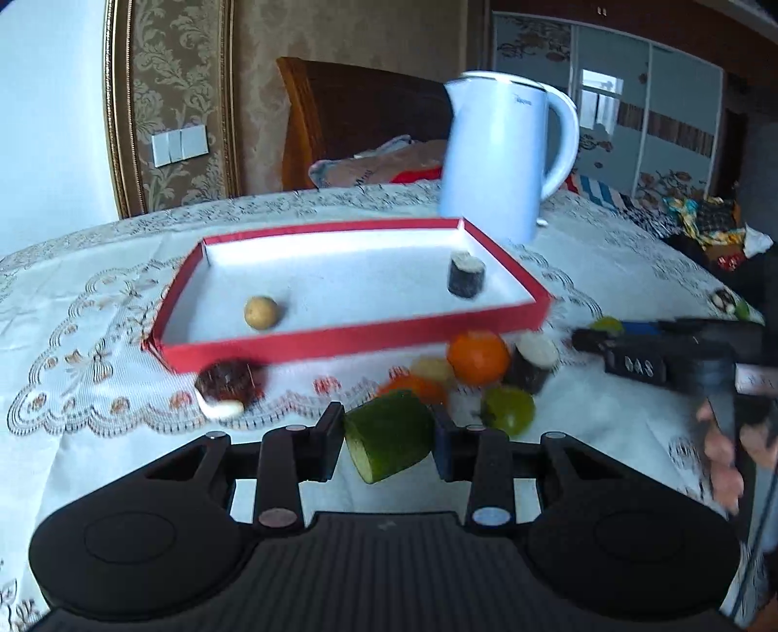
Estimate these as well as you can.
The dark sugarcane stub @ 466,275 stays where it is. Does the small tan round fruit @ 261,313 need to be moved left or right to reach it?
Right.

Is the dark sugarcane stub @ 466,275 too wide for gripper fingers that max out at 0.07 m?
No.

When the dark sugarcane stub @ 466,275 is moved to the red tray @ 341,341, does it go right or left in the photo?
Left.

